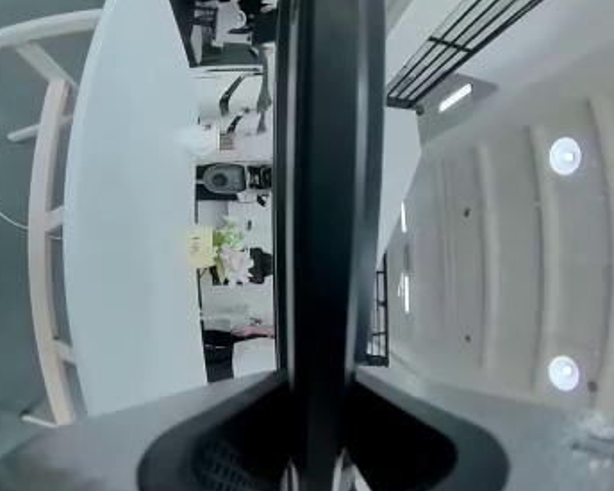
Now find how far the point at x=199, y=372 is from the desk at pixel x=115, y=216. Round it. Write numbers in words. fifty-eight centimetres
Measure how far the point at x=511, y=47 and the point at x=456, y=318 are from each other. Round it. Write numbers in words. five hundred sixty-three centimetres
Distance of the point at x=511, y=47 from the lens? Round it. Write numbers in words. two hundred forty centimetres
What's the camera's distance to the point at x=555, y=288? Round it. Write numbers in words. three hundred sixty-seven centimetres
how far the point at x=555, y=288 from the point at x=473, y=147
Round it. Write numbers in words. three hundred thirty-nine centimetres
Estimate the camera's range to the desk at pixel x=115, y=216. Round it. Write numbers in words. thirty centimetres
